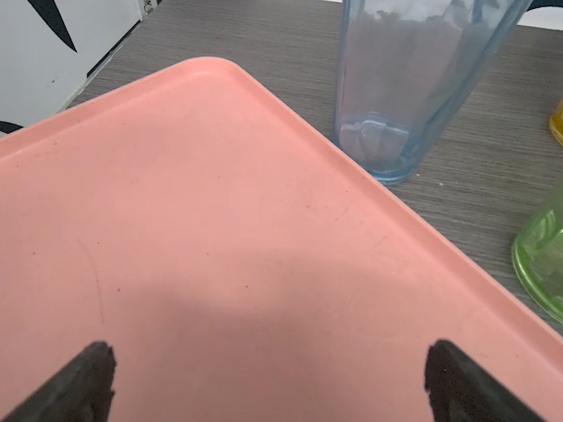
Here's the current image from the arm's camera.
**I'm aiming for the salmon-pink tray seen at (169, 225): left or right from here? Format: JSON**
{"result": "left"}

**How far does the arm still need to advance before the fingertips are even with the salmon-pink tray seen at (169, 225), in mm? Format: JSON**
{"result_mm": 99}

